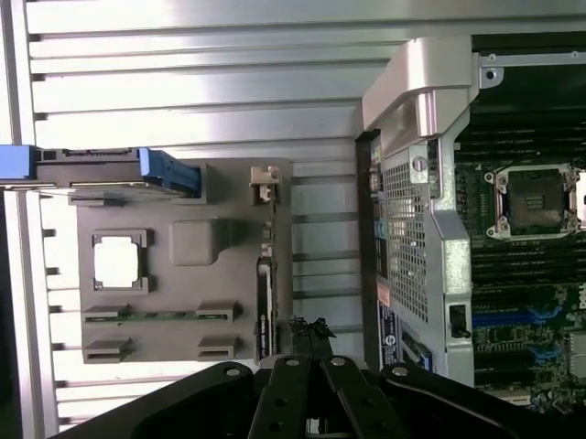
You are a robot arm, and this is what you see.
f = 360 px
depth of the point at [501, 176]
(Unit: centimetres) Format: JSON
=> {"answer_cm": 36}
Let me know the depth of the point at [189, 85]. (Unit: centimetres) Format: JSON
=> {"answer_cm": 37}
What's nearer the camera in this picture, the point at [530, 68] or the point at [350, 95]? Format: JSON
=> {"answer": "point at [530, 68]"}
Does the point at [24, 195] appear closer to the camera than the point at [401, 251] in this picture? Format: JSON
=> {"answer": false}
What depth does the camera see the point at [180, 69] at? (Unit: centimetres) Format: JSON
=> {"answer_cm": 37}
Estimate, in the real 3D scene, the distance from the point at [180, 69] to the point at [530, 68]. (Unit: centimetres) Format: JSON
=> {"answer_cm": 31}
